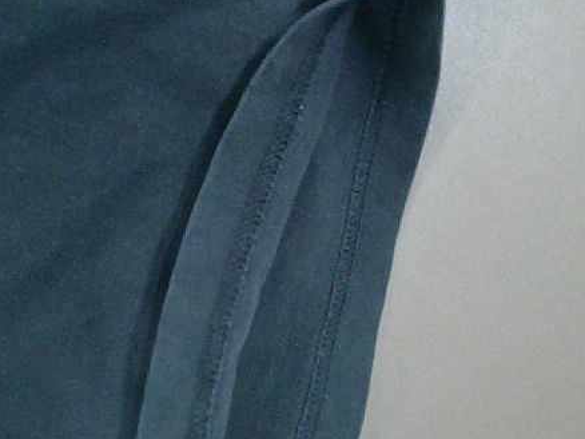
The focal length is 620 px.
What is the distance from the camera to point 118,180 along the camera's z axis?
0.193 m

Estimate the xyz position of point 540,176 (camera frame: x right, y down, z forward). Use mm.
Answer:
(94, -16, 243)

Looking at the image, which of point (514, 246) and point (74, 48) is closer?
point (74, 48)

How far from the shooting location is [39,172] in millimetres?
187

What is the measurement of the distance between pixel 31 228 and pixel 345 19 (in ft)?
0.402

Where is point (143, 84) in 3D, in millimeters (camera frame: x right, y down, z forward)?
(-47, -43, 194)

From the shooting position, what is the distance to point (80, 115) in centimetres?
18.9

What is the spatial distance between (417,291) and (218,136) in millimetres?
94

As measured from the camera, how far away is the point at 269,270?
205 millimetres

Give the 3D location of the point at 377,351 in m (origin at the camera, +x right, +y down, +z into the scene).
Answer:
(0.031, 0.049, 0.230)

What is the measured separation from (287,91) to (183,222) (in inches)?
2.16

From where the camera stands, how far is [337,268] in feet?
0.707

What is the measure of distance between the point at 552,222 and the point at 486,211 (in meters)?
0.028

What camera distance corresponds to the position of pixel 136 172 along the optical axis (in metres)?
0.195

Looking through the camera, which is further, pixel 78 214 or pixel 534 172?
pixel 534 172

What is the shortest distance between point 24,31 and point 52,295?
8.2 centimetres

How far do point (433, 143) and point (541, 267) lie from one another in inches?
2.59

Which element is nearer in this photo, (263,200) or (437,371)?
(263,200)

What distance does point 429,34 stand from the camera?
215mm

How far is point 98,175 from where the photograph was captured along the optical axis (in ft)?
0.627

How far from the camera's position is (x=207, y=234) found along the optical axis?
19.9cm
